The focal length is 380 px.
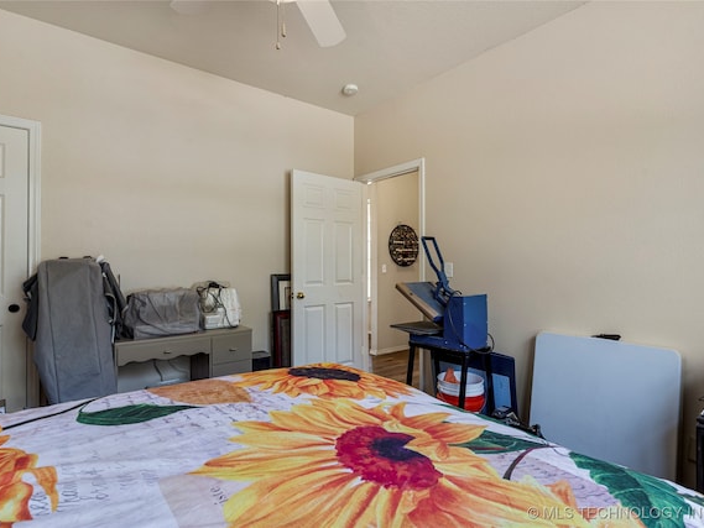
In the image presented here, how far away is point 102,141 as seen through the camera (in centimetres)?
285

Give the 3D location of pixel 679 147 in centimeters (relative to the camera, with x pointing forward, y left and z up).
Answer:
(195, -170, 60)

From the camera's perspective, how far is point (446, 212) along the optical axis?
3178 mm

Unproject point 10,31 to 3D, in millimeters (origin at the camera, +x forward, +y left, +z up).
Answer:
(2534, 2235, 1524)

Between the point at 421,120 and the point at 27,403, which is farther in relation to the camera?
the point at 421,120

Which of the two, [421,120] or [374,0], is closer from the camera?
[374,0]

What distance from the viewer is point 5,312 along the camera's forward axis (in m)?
2.53

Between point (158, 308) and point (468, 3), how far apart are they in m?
2.87

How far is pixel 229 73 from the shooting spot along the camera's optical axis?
129 inches

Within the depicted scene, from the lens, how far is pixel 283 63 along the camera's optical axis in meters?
3.08

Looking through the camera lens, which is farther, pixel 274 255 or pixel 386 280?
pixel 386 280

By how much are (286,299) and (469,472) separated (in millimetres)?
2961

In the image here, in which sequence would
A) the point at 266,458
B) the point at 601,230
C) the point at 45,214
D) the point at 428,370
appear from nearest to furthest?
the point at 266,458 → the point at 601,230 → the point at 45,214 → the point at 428,370

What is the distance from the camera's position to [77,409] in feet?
4.14

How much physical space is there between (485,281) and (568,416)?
3.37 ft

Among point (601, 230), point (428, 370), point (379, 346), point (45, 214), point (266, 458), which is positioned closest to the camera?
point (266, 458)

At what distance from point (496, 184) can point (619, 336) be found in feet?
4.19

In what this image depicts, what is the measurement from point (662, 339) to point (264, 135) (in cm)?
335

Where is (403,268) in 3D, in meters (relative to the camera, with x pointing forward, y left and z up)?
(5.41, -0.74, -0.07)

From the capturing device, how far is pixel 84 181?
2.78 metres

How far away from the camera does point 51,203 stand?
2.66m

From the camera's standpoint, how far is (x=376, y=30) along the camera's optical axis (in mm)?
2611

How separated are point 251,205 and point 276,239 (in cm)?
39
